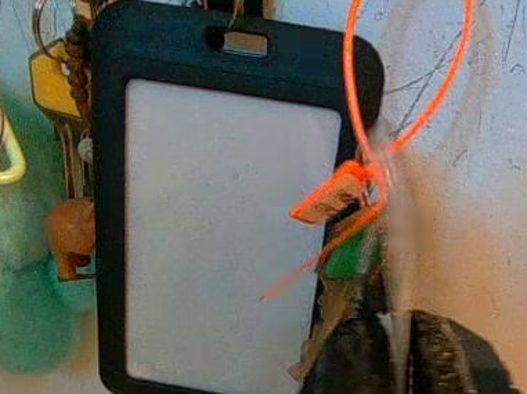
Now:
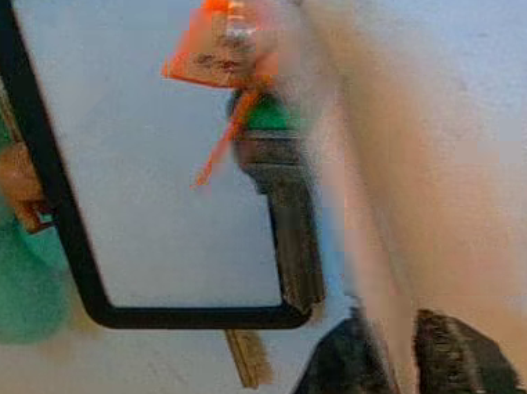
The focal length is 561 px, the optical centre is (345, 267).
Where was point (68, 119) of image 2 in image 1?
[143, 197]
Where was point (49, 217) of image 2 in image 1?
[83, 270]
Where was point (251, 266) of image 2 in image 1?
[275, 369]
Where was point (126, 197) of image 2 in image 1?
[175, 278]
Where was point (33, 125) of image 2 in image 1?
[107, 192]
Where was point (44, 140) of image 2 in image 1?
[113, 208]
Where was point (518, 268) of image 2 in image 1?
out of view
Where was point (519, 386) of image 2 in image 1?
on the gripper
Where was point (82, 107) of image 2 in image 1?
[161, 190]
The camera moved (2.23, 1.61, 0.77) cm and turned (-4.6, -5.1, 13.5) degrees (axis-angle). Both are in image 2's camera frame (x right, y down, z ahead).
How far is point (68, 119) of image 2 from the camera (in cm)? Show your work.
Match in image 1: (143, 197)
Lens distortion: small
With the camera's turn undone = (143, 197) rotated by (4.6, 5.1, -13.5) degrees = (180, 196)
Shift in x = 180 − 68 = 112 px
Pixels from centre = 180 − 345 = -165 px
Depth = (focal length × move right − pixels from centre × move ahead) / shift = (561 × 2.23 − (-165) × 0.77) / 112 = (1251.03 − (-127.05)) / 112 = 1378.08 / 112 = 12.3 cm
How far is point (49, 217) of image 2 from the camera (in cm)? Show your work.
Match in image 1: (83, 270)
Lens distortion: small
With the camera's turn undone = (83, 270) rotated by (4.6, 5.1, -13.5) degrees = (144, 279)
Shift in x = 144 − 49 = 95 px
Pixels from centre = 144 − 345 = -201 px
Depth = (focal length × move right − pixels from centre × move ahead) / shift = (561 × 2.23 − (-201) × 0.77) / 95 = (1251.03 − (-154.77)) / 95 = 1405.8 / 95 = 14.8 cm
